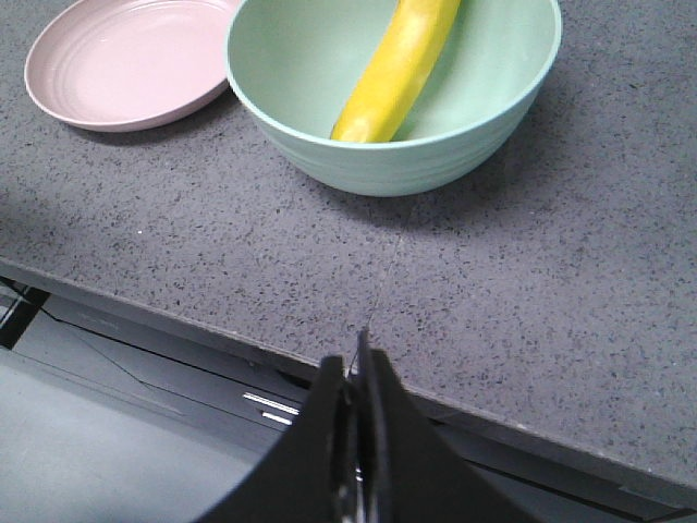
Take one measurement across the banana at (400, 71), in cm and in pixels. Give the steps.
Physical size: about 3.8 cm
Endpoints: (372, 57), (424, 83)
Apparent size = sqrt((424 - 372)^2 + (83 - 57)^2) = 58 px
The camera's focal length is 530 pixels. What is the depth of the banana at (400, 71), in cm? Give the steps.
Depth = focal length * physical size / apparent size = 530 * 3.8 / 58 = 34.7 cm
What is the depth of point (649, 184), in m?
0.347
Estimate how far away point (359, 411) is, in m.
0.096
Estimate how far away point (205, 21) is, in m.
0.478
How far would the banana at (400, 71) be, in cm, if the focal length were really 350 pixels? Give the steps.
Depth = focal length * physical size / apparent size = 350 * 3.8 / 58 = 22.9 cm
